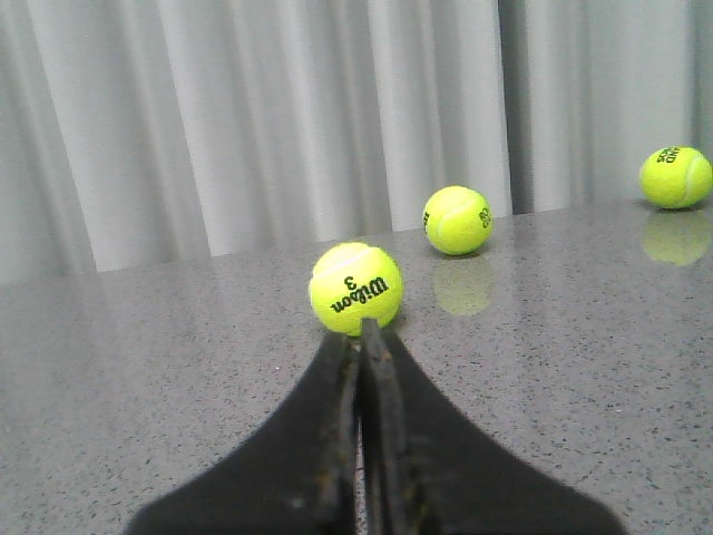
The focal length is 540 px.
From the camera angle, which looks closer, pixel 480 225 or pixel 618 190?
pixel 480 225

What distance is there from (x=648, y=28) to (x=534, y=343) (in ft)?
1.51

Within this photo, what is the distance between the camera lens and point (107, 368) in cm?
41.2

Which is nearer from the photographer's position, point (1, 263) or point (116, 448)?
point (116, 448)

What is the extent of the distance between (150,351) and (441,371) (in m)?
0.23

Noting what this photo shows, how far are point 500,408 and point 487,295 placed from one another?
0.16 meters

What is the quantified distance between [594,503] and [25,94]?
29.35 inches

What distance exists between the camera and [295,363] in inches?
14.66

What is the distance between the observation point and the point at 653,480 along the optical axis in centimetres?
22.7

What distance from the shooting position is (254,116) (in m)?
0.66

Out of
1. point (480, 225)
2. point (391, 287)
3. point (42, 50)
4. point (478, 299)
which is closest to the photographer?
point (391, 287)

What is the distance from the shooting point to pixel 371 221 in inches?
27.22

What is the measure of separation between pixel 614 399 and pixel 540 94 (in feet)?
1.45

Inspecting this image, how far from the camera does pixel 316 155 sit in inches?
25.33

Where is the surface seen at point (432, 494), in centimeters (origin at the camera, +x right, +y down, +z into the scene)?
(0.8, 2.8, 6.2)

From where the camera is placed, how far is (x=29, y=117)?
0.65 metres

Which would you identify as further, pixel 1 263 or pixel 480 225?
pixel 1 263

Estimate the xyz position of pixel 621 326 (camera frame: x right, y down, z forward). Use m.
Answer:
(0.171, 0.054, 0.356)

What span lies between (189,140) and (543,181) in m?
0.42

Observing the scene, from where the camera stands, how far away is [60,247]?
2.305 feet

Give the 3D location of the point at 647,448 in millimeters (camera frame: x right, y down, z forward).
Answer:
(129, 92, 245)

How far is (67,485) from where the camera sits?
28.2cm

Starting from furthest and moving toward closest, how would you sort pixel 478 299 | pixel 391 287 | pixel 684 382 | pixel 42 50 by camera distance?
pixel 42 50
pixel 478 299
pixel 391 287
pixel 684 382
